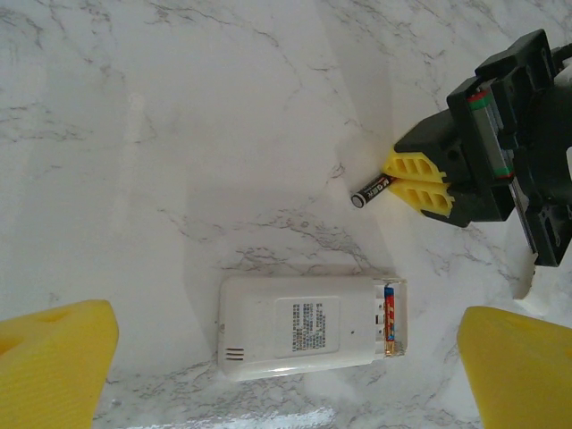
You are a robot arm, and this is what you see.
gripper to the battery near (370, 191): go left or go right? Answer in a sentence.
To center on the battery near (370, 191), the arm must translate right.
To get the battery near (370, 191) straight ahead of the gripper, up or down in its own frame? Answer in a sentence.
In the gripper's own frame, the vertical direction toward the battery near (370, 191) is down.
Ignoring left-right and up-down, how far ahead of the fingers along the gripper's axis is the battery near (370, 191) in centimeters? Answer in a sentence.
Along the tool axis, the battery near (370, 191) sits beyond the tool tip by 14.6 centimeters.
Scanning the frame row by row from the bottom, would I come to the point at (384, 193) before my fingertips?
No.
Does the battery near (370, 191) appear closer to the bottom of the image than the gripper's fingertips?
No.
